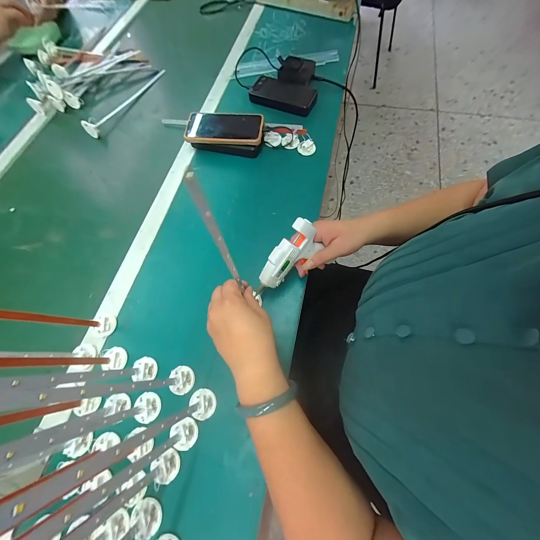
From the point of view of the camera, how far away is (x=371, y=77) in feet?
5.70

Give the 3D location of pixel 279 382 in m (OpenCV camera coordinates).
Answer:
(0.010, 0.119, 0.242)

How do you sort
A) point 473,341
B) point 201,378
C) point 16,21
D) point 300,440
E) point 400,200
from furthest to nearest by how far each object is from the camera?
point 400,200
point 16,21
point 201,378
point 300,440
point 473,341

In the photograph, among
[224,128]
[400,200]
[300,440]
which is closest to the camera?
[300,440]

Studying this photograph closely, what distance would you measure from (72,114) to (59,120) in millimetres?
34

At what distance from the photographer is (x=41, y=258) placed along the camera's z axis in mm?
434

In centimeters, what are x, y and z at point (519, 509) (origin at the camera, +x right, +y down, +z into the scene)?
(12.4, 11.9, 11.4)

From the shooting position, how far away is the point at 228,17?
739 mm

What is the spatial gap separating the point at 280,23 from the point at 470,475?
0.98 metres

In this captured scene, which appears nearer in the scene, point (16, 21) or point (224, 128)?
point (224, 128)

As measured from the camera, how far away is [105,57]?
64.2 cm

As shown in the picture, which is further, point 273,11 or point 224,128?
point 273,11

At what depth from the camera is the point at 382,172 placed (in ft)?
4.45

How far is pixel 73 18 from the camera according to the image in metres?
0.75

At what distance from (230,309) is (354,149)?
1.54 metres

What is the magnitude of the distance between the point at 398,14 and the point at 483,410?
2.17 metres

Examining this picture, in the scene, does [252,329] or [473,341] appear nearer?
[473,341]

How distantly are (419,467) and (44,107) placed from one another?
36.72 inches

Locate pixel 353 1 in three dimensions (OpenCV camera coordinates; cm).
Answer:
(23.7, -76.1, 64.9)

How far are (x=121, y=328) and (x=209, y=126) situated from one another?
428mm

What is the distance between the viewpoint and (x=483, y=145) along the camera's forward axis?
4.345ft

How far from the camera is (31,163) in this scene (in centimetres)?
52.4

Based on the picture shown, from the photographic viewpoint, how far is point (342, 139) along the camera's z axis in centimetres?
132.2
